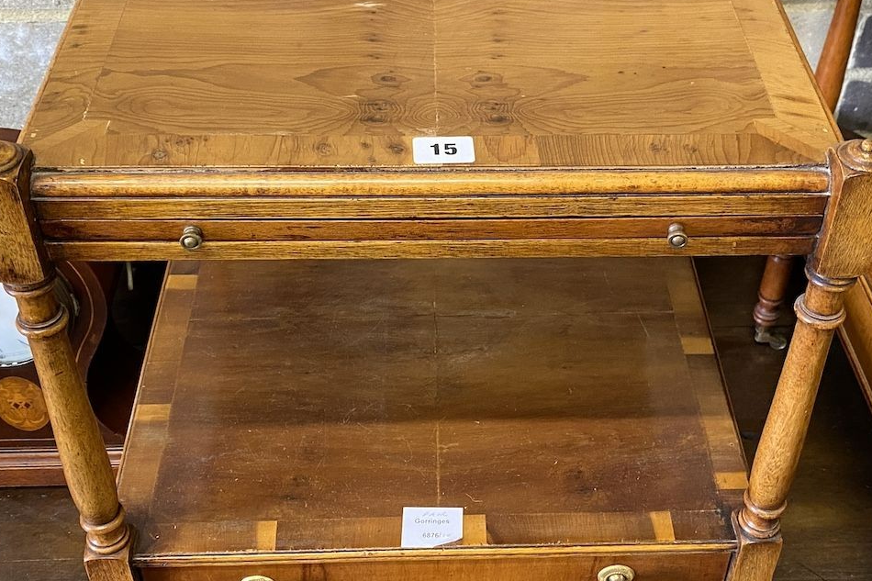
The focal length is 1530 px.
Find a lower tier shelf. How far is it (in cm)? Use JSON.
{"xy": [430, 430], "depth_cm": 94.4}
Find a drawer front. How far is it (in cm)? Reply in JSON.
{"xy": [437, 234], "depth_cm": 76.0}
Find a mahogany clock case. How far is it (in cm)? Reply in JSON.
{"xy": [8, 393], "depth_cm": 106.8}
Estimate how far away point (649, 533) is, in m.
0.890
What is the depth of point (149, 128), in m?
0.759
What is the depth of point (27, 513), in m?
1.109
